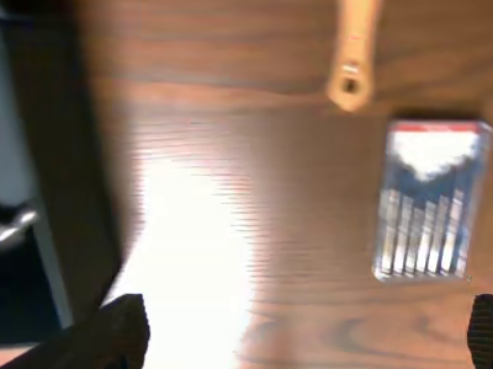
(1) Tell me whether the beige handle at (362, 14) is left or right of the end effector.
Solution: I'd say right.
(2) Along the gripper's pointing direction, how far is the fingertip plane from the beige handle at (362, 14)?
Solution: 7.6 inches in the pointing direction.
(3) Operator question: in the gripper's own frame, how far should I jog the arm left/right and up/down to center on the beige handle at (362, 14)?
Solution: It's 1.3 inches to the right and 2.5 inches up in the gripper's frame.
